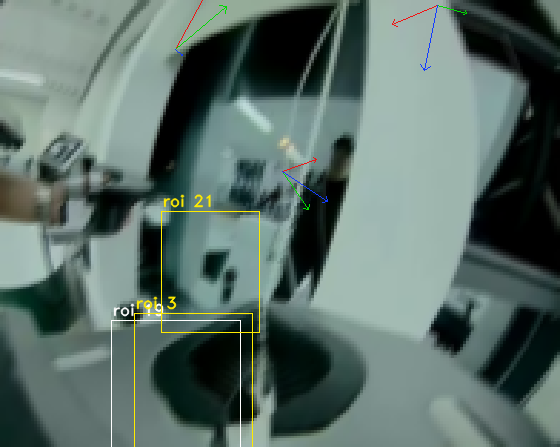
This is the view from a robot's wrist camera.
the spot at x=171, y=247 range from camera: 34.1 inches
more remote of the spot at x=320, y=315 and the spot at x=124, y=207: the spot at x=124, y=207
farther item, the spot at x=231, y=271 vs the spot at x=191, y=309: the spot at x=231, y=271
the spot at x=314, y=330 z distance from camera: 2.8 inches
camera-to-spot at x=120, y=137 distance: 17.1 inches
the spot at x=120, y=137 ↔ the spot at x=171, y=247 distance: 24.8 inches
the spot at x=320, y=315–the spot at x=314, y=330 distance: 0.6 inches
